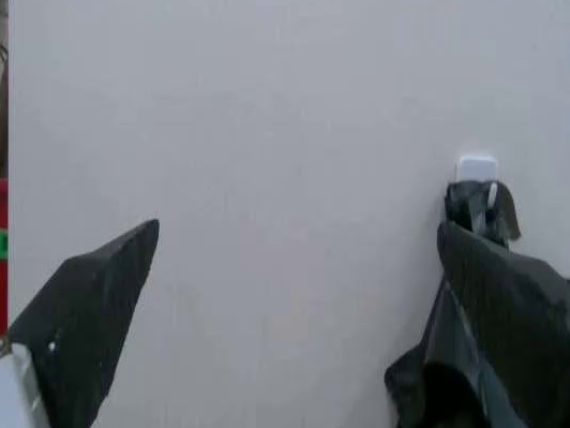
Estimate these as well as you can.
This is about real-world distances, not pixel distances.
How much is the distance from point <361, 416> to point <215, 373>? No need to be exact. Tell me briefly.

0.19 m

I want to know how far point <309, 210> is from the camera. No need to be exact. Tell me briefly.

Roughly 0.44 m.

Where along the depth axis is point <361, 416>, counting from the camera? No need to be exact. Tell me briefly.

Looks like 0.45 m.

